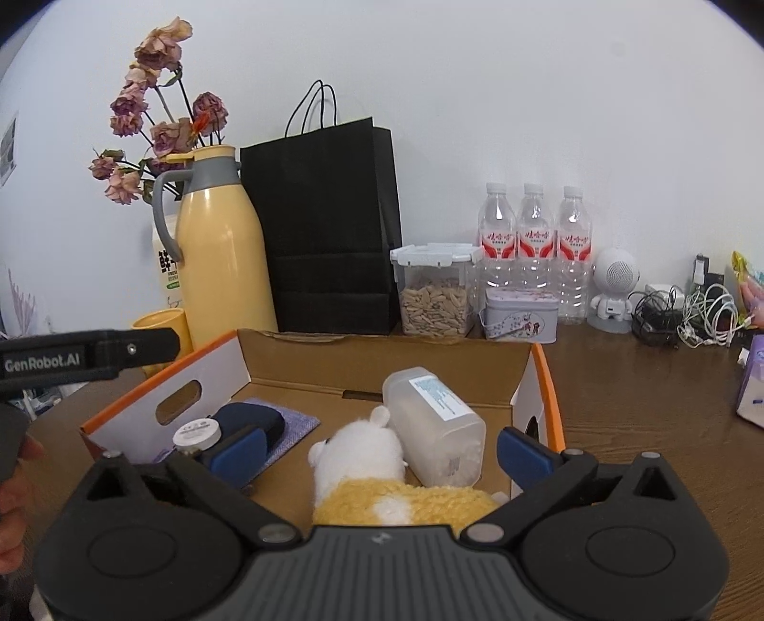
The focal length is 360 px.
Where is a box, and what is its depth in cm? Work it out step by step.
Pixel: (436, 277)
Edge pixels: (397, 289), (478, 289)
Apparent span = 478 - 397 = 81 px
Real span ≈ 11.5 cm
Depth = focal length * real span / apparent span = 360 * 11.5 / 81 = 51.1 cm
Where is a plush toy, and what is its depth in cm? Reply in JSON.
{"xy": [359, 466], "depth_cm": 18.9}
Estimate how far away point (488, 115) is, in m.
0.474
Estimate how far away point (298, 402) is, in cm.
36.4
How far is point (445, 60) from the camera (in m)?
0.449
